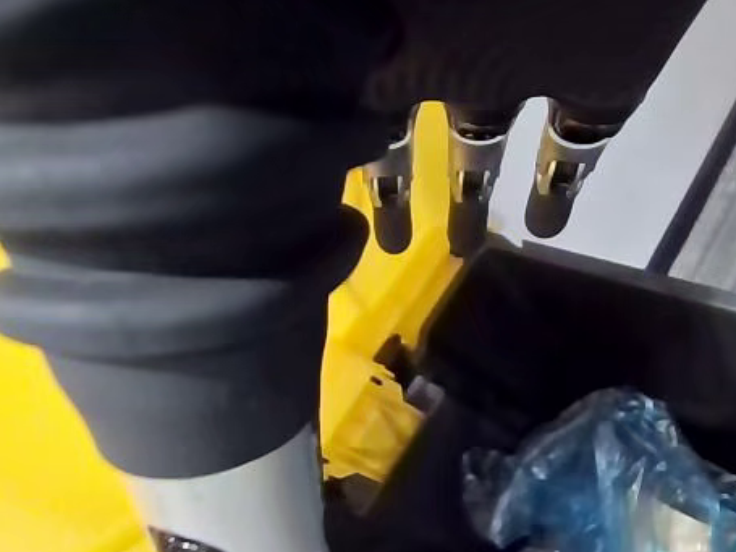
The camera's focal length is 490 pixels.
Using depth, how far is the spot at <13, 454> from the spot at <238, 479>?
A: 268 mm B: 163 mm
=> B: 163 mm
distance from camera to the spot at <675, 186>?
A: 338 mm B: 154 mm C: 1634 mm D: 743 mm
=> D: 743 mm
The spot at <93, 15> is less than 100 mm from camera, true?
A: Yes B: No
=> A: Yes
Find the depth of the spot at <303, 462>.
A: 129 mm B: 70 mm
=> B: 70 mm
